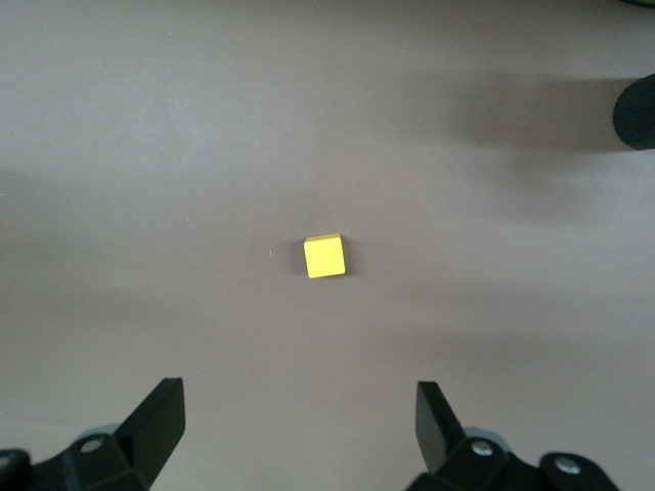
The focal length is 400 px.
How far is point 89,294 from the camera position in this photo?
0.591 meters

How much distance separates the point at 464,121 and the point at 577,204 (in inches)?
7.84

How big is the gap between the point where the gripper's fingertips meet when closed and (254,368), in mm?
468

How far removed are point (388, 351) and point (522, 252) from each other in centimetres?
24.1

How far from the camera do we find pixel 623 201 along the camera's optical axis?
0.549m

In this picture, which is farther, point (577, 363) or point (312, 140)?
point (577, 363)

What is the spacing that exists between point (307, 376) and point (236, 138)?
1.198 ft

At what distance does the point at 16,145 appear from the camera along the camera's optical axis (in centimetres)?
55.9

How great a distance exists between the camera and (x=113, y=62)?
1.766 ft

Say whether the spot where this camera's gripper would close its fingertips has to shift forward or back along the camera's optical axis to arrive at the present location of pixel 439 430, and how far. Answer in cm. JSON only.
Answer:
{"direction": "back", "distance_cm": 4.8}

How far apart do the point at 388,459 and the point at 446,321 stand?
242 millimetres

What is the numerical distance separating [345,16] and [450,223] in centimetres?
31.3

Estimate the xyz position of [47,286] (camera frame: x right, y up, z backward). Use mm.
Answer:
(-426, -60, -591)

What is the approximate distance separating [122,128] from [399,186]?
398mm

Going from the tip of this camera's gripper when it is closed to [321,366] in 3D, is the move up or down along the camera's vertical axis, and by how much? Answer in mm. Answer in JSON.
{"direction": "down", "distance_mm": 121}

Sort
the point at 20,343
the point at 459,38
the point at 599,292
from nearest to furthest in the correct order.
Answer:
the point at 459,38 < the point at 599,292 < the point at 20,343

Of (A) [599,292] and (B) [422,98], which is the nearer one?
(B) [422,98]

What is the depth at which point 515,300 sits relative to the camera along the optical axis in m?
0.574

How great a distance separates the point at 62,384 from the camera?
615mm

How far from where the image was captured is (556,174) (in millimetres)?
546

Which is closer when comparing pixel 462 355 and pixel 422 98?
pixel 422 98

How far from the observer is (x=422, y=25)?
0.520m

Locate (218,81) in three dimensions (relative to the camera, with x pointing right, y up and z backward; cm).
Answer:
(-15.3, 22.7, -53.8)

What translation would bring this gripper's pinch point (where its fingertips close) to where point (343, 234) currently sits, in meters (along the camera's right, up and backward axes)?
(0.030, 0.077, -0.404)

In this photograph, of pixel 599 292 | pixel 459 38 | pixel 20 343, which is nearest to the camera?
pixel 459 38

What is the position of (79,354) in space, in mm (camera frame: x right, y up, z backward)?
(-388, -166, -607)

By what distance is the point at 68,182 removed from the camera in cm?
56.6
